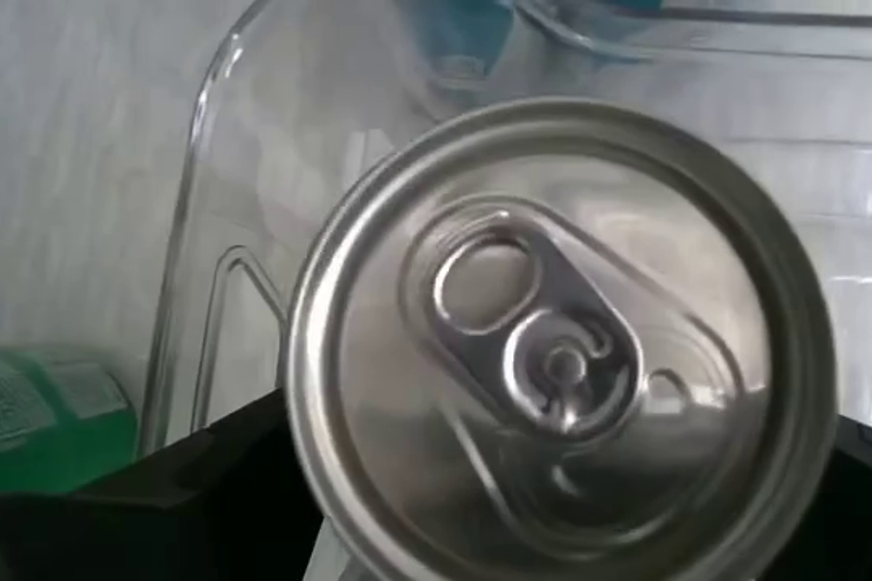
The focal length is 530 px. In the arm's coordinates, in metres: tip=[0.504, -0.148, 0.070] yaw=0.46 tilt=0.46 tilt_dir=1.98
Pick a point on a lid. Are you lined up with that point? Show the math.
Lid: at (556, 342)
Spot straight below the gripper: (518, 381)
Gap right in the picture ~ 0.000 m
Gap up in the picture ~ 0.008 m
Picture right, in the arm's axes = (cos(yaw), sin(yaw)) = (cos(0.46), sin(0.46)) = (0.896, 0.444)
Picture up, in the arm's axes = (-sin(yaw), cos(yaw)) = (-0.444, 0.896)
Move = gap right * picture right + gap up * picture up = 0.000 * (0.896, 0.444) + 0.008 * (-0.444, 0.896) = (-0.004, 0.007) m
Goal = tip + move = (0.504, -0.148) + (-0.004, 0.007) = (0.500, -0.141) m
Distance to move = sqrt((-0.004)**2 + 0.007**2) = 0.008 m
Lined up (within 0.02 m)? 0.008 < 0.02, so yes
